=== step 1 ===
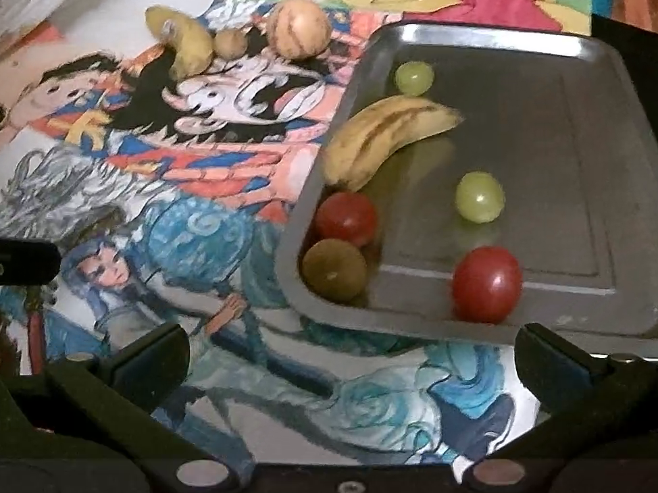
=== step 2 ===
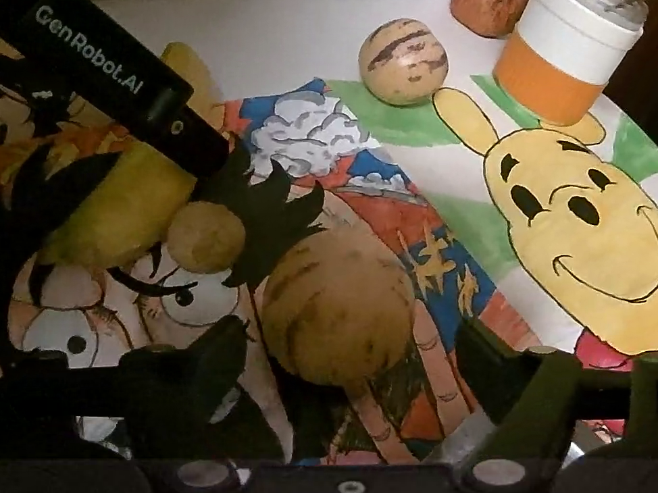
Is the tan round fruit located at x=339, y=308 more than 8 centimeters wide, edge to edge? No
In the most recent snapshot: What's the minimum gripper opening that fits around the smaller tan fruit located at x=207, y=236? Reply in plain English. Around 2.8 centimeters across.
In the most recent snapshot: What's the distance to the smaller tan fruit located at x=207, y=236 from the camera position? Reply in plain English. The camera is 17.6 centimeters from the smaller tan fruit located at x=207, y=236.
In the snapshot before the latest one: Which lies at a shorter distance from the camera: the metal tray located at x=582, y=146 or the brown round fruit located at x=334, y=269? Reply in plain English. The nearer one is the brown round fruit.
